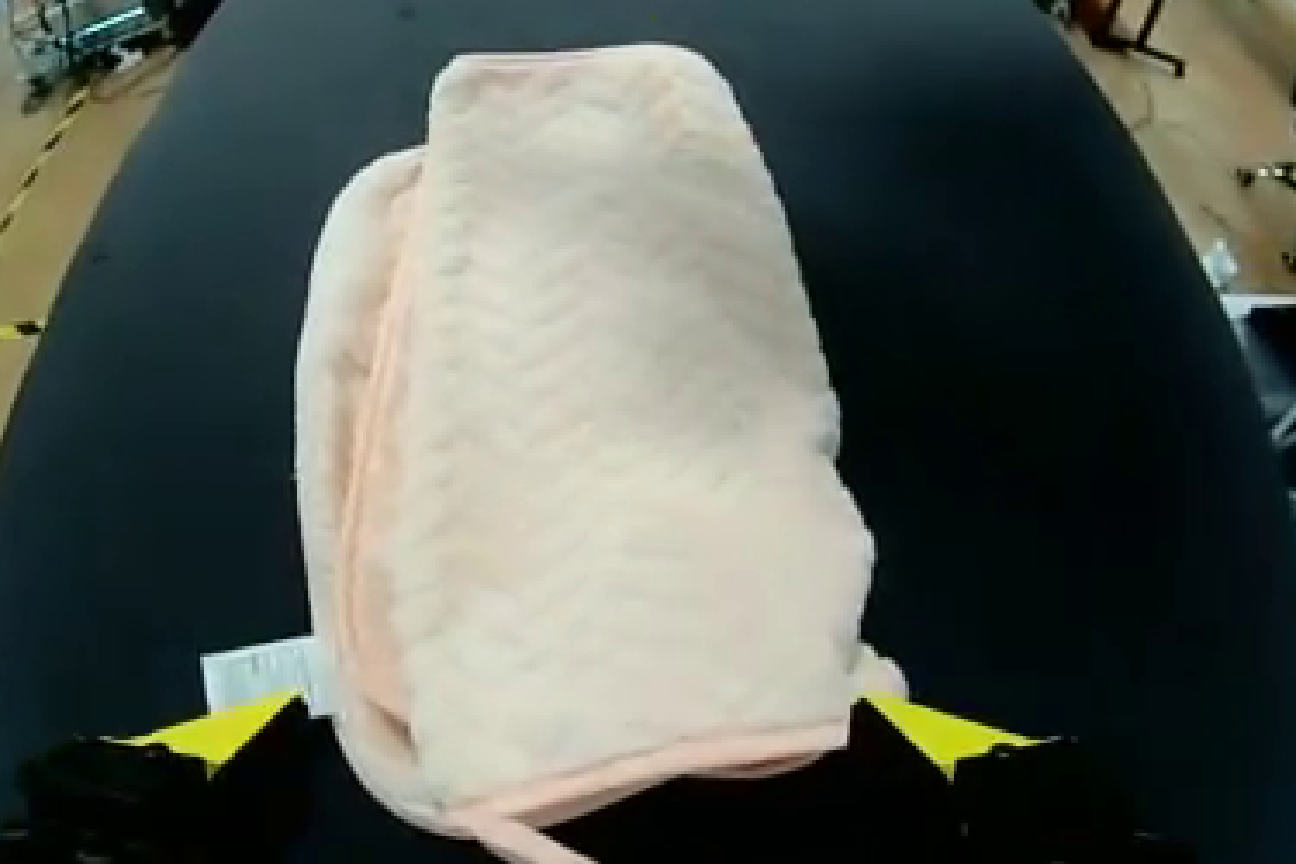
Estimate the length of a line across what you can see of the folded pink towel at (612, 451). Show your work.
True span: about 19.7 cm
Edges: (302, 531), (834, 395)
Span in the image = sqrt((834 - 302)^2 + (531 - 395)^2) = 549 px
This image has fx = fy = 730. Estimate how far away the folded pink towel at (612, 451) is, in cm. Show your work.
Depth = focal length * true span / span in the image = 730 * 19.7 / 549 = 26.2 cm
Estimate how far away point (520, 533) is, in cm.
22.8
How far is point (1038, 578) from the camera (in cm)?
23.6
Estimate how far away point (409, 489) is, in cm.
24.9
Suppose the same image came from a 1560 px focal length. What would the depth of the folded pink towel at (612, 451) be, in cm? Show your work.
Depth = focal length * true span / span in the image = 1560 * 19.7 / 549 = 56.0 cm
